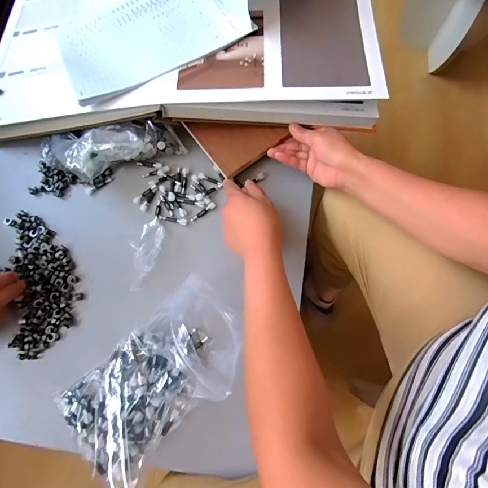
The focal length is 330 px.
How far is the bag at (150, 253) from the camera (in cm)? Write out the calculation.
Edges: (158, 218), (131, 289)
Actual size ≈ 11.4 cm
Size in the image = √((158 - 131)² + (289 - 218)²) = 76 px
Distance = focal length × actual size / size in the image = 330 × 11.4 / 76 = 49.5 cm
